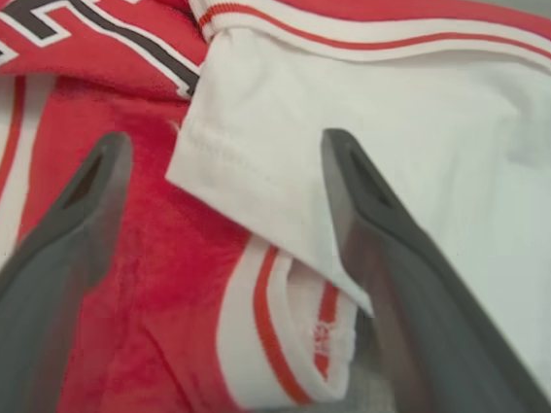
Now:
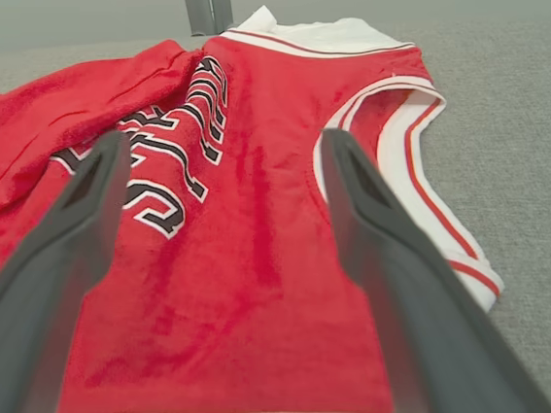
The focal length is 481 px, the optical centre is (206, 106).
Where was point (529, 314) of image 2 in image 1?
out of view
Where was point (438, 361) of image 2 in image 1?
on the gripper
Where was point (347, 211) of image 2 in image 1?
on the gripper
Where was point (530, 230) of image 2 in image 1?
out of view
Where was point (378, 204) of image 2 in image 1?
on the gripper
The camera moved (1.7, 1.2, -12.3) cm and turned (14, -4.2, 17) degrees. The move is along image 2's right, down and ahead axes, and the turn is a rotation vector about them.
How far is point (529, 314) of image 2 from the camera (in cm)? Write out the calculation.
Same point in image 1: out of view, so can't triangulate
Depth ≈ 18.6 cm
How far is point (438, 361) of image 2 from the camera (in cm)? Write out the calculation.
Same point in image 1: it moves with the camera, so can't triangulate
Depth ≈ 6.1 cm
